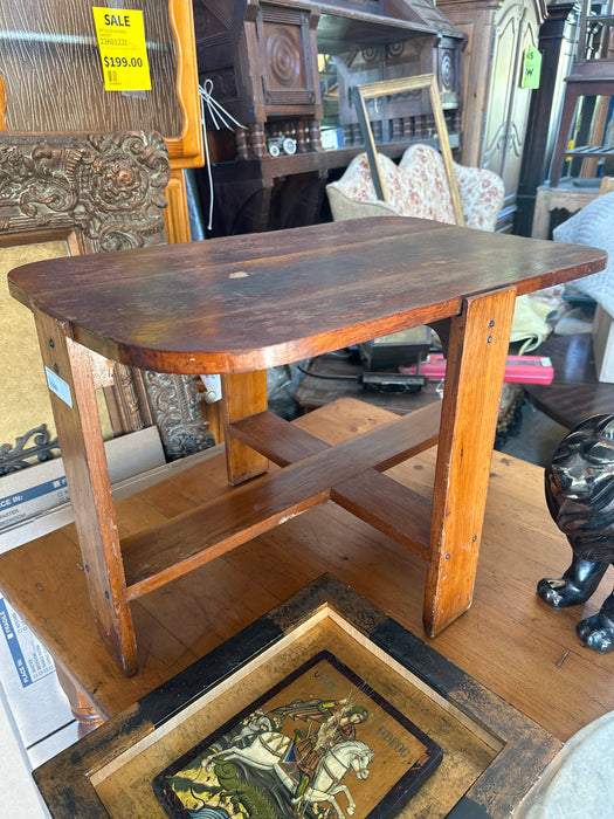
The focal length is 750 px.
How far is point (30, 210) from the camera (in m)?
1.16
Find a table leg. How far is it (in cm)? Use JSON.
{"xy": [87, 486], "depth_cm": 83.1}
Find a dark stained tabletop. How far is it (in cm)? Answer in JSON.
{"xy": [285, 291], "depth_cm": 81.5}
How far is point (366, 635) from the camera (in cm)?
88.5
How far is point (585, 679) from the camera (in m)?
0.93
